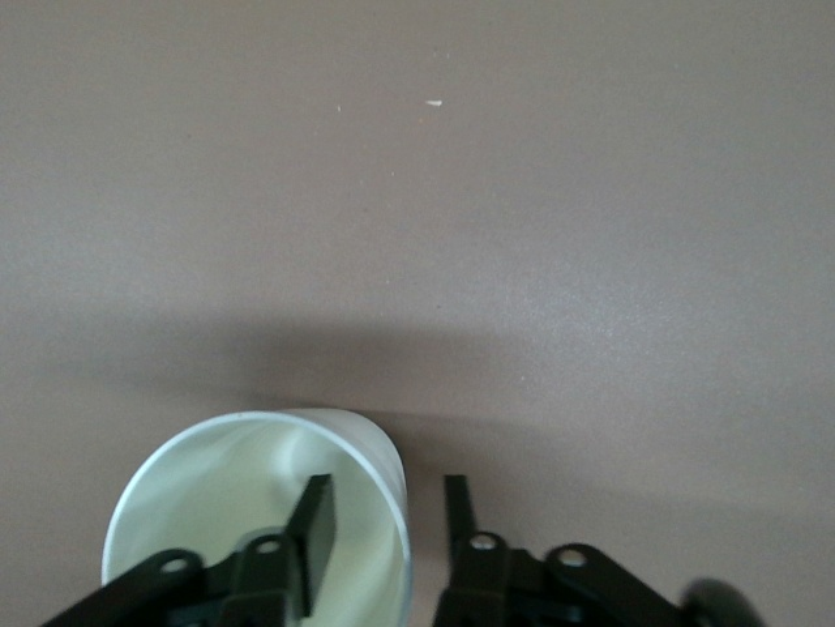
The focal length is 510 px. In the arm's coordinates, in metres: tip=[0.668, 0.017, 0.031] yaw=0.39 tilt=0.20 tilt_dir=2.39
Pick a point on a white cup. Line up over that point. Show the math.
White cup: at (227, 480)
Where the gripper would land: (397, 477)
Error right in the picture ≈ -0.053 m
Error up in the picture ≈ 0.007 m
Picture right, in the arm's axes = (cos(yaw), sin(yaw)) = (cos(0.39), sin(0.39)) = (0.925, 0.380)
Picture up, in the arm's axes = (-sin(yaw), cos(yaw)) = (-0.380, 0.925)
Move = error right × picture right + error up × picture up = -0.053 × (0.925, 0.380) + 0.007 × (-0.380, 0.925) = (-0.052, -0.014) m
New position = tip + move = (0.668, 0.017) + (-0.052, -0.014) = (0.616, 0.003) m
Distance to move = √((-0.052)² + (-0.014)²) = 0.054 m
Lined up before moving (within 0.02 m)? 0.054 ≥ 0.02, so no
